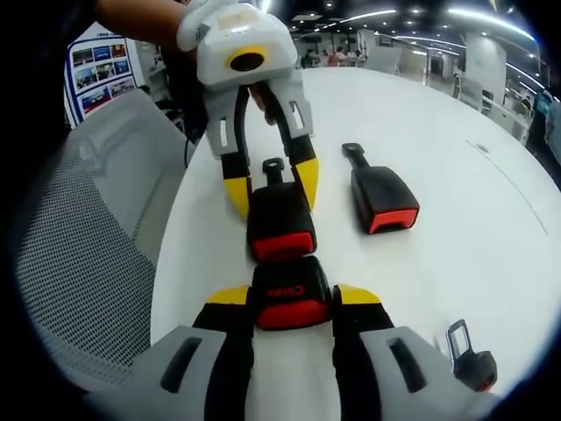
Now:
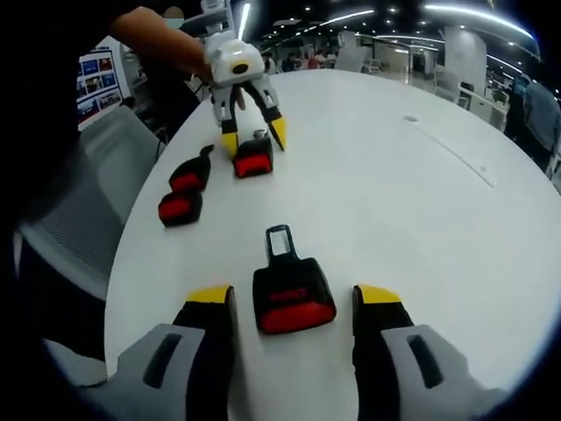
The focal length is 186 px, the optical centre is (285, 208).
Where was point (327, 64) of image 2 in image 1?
[347, 62]
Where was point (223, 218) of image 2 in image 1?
hidden
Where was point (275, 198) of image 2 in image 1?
[415, 259]
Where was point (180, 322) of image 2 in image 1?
on the gripper
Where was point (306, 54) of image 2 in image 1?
[324, 51]
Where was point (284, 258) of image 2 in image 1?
[469, 356]
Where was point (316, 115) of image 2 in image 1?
[391, 124]
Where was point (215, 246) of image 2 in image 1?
hidden
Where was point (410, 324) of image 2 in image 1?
on the gripper
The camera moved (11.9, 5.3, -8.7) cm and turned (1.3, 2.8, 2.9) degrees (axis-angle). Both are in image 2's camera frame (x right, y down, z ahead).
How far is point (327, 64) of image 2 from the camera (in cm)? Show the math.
Same point in image 1: (347, 62)
Lens distortion: too large to triangulate
Depth by eye ~ 398.4 cm
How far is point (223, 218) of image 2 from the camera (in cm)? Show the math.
Same point in image 1: hidden, so can't triangulate
Depth by eye ~ 20.7 cm
